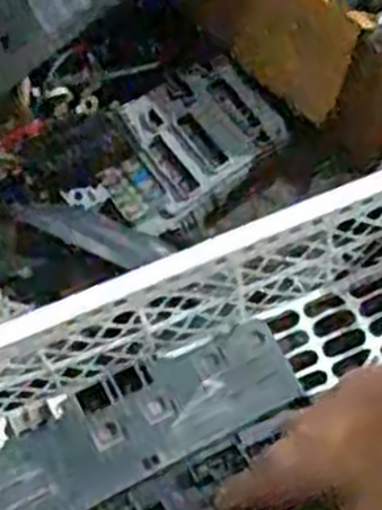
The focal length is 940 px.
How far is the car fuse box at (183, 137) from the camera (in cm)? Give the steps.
Endpoints: (118, 211), (250, 83)
Physical span ≈ 15.1 cm
Span in pixels = sqrt((250 - 118)^2 + (211 - 83)^2) = 184 px
Distance = focal length * physical span / span in pixels = 940 * 15.1 / 184 = 77.1 cm
